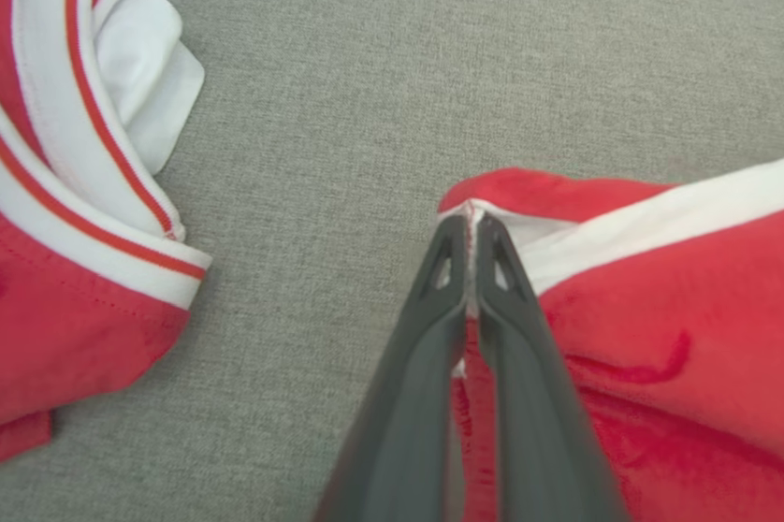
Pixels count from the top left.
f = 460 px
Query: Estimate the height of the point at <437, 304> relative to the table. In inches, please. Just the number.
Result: 3.1
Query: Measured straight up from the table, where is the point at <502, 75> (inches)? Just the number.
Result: 0.0
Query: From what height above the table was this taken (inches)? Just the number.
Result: 6.2
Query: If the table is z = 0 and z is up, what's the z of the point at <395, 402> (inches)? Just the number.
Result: 3.5
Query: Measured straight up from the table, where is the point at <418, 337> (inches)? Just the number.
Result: 3.2
